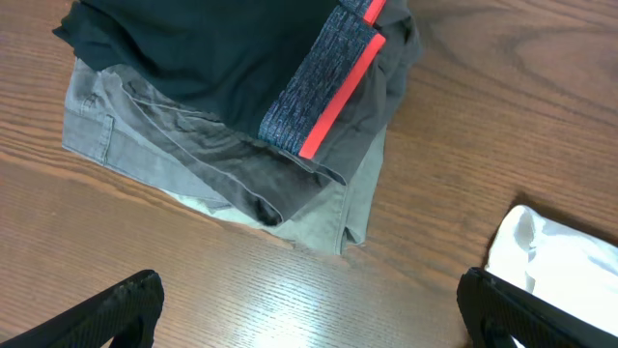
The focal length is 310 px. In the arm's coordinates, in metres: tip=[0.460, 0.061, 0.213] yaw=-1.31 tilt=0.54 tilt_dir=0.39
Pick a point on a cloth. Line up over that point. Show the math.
Cloth: at (552, 260)
Where the gripper would land: (326, 229)
Error right in the picture: about 0.213 m
Error up in the picture: about -0.029 m
Picture right, in the arm's axes = (cos(yaw), sin(yaw)) = (cos(-1.31), sin(-1.31)) = (0.258, -0.966)
Picture up, in the arm's axes = (-sin(yaw), cos(yaw)) = (0.966, 0.258)
Move = error right * picture right + error up * picture up = 0.213 * (0.258, -0.966) + (-0.029) * (0.966, 0.258) = (0.027, -0.213) m
Target = tip + move = (0.460, 0.061) + (0.027, -0.213) = (0.487, -0.152) m
Length of the move = sqrt(0.027^2 + (-0.213)^2) = 0.215 m
Lined up before moving (within 0.02 m)? 0.215 >= 0.02, so no
